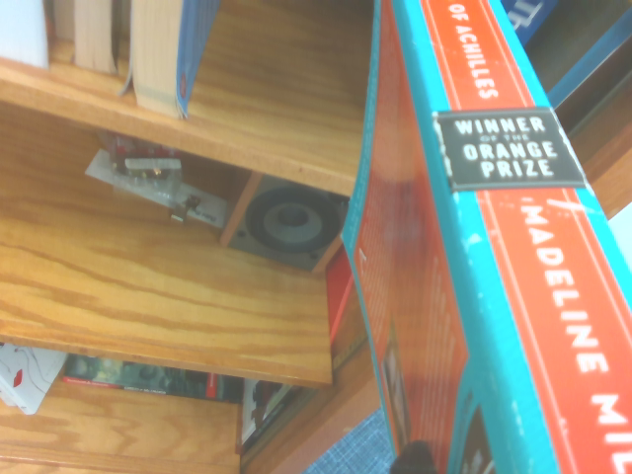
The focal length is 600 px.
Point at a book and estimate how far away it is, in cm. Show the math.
Pixel: (84, 370)
Edges: (65, 367), (242, 391)
Apparent size = sqrt((242 - 65)^2 + (391 - 367)^2) = 179 px
Physical size: about 27.5 cm
Distance = focal length * physical size / apparent size = 600 * 27.5 / 179 = 92.2 cm
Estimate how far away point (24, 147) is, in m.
0.765
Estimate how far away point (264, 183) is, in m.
0.705
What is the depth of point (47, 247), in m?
0.698
